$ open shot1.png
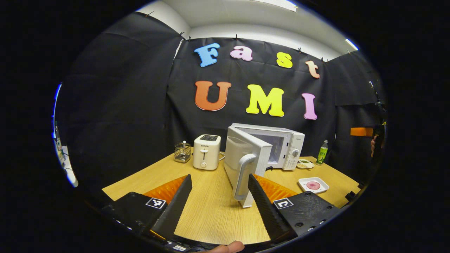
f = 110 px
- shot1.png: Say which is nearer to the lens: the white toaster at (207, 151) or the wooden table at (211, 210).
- That's the wooden table.
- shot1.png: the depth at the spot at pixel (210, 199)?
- Looks like 28.9 cm.
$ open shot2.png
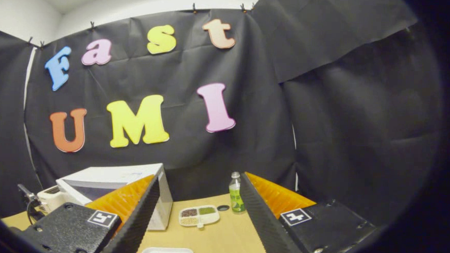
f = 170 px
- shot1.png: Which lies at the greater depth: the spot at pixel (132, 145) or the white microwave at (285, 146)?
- I think the spot at pixel (132, 145).
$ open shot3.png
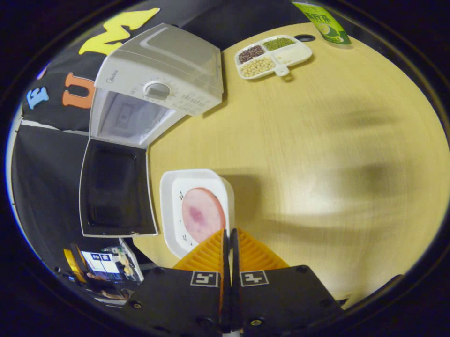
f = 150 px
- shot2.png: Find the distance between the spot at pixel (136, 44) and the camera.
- 83.0 cm from the camera.
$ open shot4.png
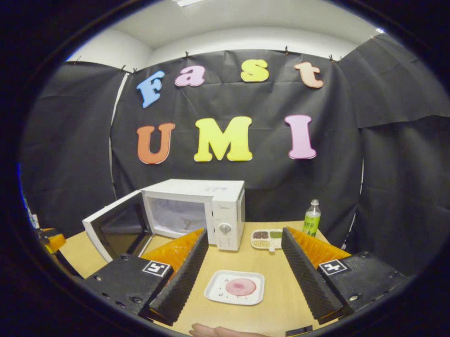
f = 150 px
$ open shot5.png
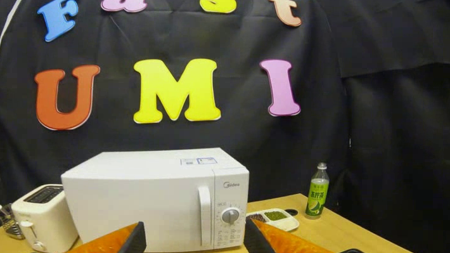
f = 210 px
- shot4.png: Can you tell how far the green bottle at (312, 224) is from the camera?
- 48.4 cm or so.
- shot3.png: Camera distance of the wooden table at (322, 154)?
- It's 15.7 cm away.
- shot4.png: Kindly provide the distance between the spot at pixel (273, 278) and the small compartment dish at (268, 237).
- About 26.4 cm, straight-line.
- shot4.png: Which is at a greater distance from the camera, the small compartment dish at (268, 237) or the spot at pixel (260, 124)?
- I'd go with the spot at pixel (260, 124).
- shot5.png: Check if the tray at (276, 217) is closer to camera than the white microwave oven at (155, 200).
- No
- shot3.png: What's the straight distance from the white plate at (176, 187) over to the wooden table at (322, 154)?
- My estimate is 22.6 cm.
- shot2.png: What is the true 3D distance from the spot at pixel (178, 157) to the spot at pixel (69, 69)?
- Best guess: 100.7 cm.
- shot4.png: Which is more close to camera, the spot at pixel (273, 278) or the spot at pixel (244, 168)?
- Pretty sure it's the spot at pixel (273, 278).
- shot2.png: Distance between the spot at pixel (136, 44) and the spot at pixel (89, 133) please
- About 71.3 cm.
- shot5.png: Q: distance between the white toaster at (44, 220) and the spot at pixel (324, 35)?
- Estimated: 142.9 cm.
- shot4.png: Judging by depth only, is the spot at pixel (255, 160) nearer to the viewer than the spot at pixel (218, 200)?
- No
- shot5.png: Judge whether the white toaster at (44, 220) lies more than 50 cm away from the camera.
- No
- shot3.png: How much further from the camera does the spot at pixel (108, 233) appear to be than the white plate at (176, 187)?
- Around 6.8 cm, I think.
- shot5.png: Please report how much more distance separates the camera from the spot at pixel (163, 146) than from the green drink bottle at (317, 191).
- About 21.4 cm.
